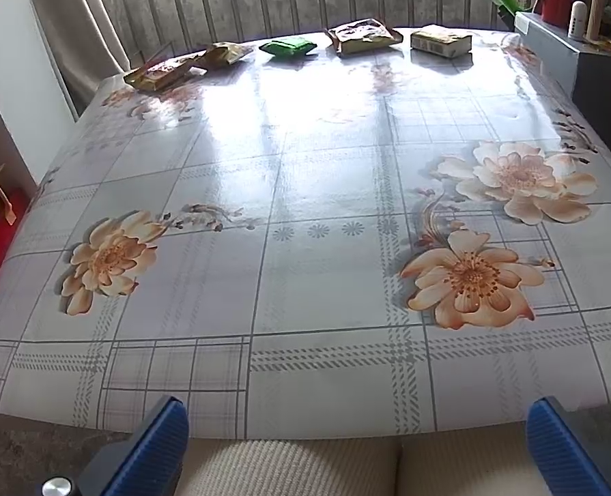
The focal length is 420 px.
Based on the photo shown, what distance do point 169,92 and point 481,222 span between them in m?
0.466

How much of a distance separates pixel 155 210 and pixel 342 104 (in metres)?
0.219

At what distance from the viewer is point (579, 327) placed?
0.202 meters

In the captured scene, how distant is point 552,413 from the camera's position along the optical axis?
86mm

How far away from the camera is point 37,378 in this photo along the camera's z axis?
0.240 m

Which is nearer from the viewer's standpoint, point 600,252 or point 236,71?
point 600,252

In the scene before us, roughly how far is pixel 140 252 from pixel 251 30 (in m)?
2.074

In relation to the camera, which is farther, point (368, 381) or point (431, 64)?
point (431, 64)

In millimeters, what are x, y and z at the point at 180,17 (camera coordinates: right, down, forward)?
(-694, -1243, 1951)

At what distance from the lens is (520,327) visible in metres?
0.210

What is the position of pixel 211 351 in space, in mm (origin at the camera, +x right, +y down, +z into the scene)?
(-56, 59, 235)

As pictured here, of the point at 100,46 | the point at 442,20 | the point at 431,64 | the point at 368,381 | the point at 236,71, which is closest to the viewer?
the point at 368,381

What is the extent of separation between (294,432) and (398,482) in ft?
0.246

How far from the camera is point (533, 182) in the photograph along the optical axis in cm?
29.4

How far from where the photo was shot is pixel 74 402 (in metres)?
0.225

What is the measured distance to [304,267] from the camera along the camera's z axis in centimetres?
26.9

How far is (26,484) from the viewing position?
606 mm

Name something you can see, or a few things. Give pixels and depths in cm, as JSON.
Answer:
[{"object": "larger brown snack bag", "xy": [363, 35], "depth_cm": 54.4}, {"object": "pale yellow box", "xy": [442, 41], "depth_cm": 48.7}, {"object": "crumpled yellow-brown packet", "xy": [224, 54], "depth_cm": 56.0}, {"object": "green packet", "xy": [289, 48], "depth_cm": 55.0}, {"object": "flat brown wrapper", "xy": [162, 73], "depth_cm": 57.8}]
